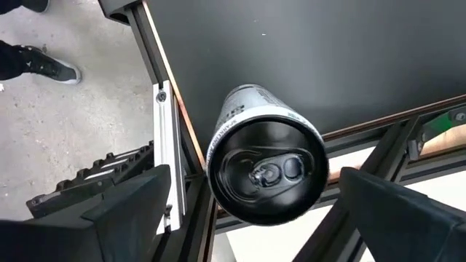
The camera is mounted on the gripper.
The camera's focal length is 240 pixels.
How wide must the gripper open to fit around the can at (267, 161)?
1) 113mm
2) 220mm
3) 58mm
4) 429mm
3)
